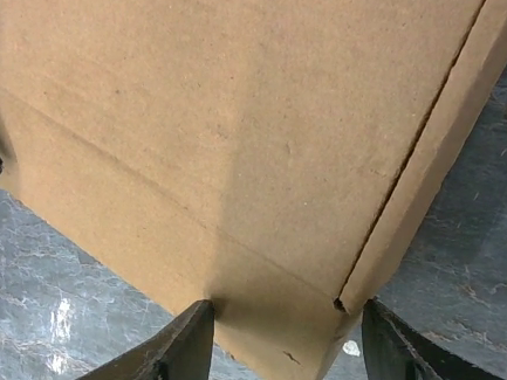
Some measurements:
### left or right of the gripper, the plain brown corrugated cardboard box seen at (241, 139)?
Left, no doubt.

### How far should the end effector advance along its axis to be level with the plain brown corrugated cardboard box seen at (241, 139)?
The plain brown corrugated cardboard box seen at (241, 139) is 1.0in ahead.

